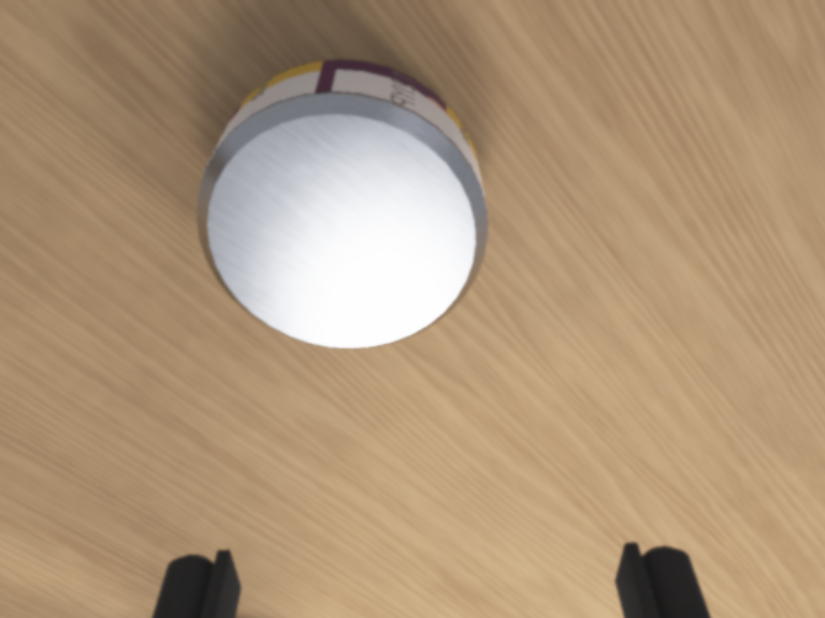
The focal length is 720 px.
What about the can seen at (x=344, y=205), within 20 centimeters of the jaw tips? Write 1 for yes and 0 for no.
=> 1
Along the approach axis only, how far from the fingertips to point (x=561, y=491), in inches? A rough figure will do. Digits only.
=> 6
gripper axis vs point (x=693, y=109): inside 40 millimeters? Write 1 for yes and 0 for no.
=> 0
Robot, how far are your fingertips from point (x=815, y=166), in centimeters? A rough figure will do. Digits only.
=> 19
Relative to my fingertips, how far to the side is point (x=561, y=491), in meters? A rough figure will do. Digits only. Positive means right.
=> 0.07
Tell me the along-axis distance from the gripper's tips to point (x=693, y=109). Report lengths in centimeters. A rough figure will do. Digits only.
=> 14
